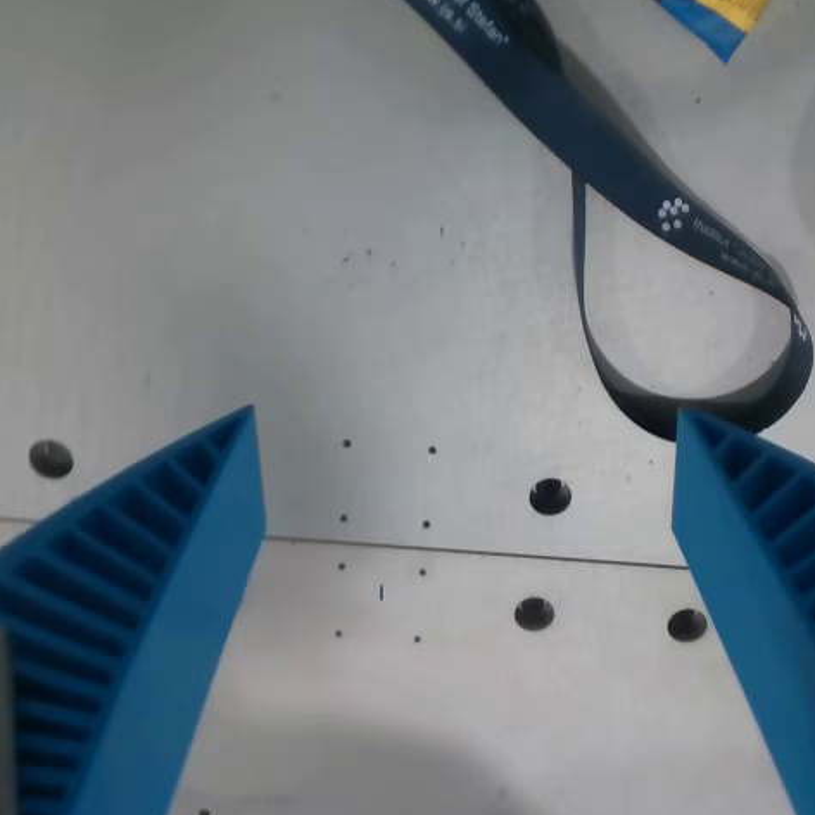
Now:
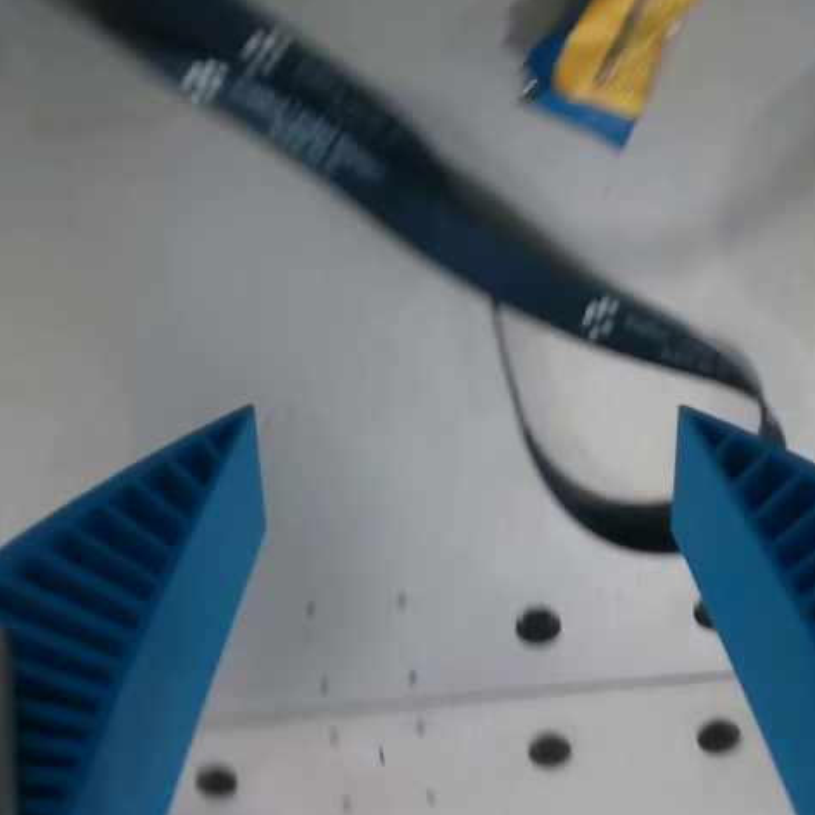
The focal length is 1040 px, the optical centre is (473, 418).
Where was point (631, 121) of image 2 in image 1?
[740, 36]
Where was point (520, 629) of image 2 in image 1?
[532, 498]
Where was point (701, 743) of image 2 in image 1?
[671, 630]
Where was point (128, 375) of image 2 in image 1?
[229, 189]
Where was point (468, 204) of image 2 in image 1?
[577, 86]
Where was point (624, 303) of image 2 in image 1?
[694, 207]
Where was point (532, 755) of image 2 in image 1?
[518, 617]
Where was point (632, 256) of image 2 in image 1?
[711, 165]
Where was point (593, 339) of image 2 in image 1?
[663, 233]
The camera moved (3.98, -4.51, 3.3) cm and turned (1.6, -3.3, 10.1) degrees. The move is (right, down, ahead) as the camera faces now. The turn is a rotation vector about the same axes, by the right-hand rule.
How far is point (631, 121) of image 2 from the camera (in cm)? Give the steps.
In image 1: (740, 36)
Lens distortion: small
Corrected for the turn = (740, 36) rotated by (-1.6, 3.3, -10.1) degrees = (732, 17)
Parallax in y = 17 - 121 = -104 px
Pixels from centre = 17 - 418 = -401 px
Depth = (focal length * move down - pixels from centre * move ahead) / parallax = (1040 * (-4.51) - (-401) * 3.3) / (-104) = (-4690.4 - (-1323.3)) / (-104) = -3367.1 / (-104) = 32.4 cm
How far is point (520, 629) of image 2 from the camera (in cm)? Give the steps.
In image 1: (532, 498)
Lens distortion: small
Corrected for the turn = (532, 498) rotated by (-1.6, 3.3, -10.1) degrees = (608, 511)
Parallax in y = 511 - 629 = -118 px
Pixels from centre = 511 - 418 = 93 px
Depth = (focal length * move down - pixels from centre * move ahead) / parallax = (1040 * (-4.51) - 93 * 3.3) / (-118) = (-4690.4 - 306.9) / (-118) = -4997.3 / (-118) = 42.4 cm
